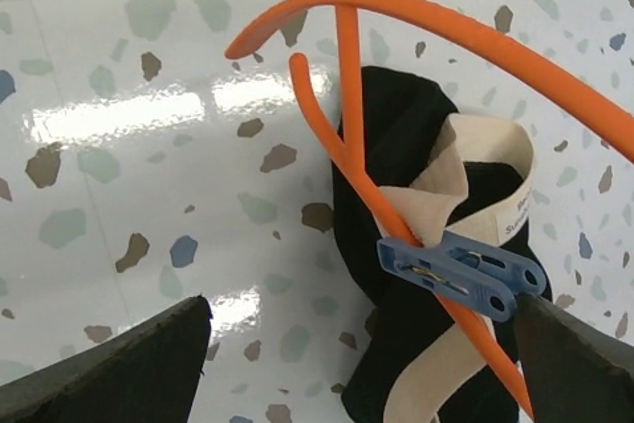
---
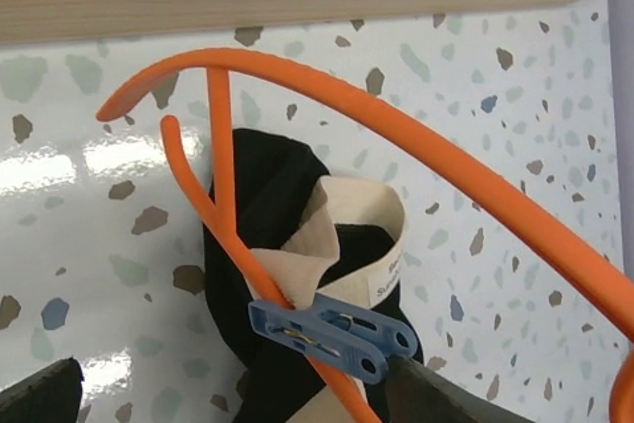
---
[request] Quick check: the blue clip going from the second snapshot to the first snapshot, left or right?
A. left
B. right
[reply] B
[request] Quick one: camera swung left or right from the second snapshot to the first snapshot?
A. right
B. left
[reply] B
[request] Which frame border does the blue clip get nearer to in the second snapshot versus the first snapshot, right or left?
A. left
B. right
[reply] A
